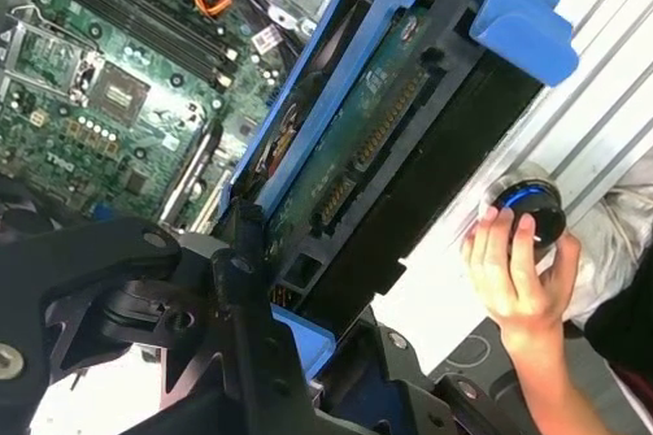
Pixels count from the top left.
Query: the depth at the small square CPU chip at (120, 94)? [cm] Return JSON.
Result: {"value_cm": 44.1}
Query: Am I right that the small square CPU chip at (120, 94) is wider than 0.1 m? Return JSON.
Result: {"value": false}
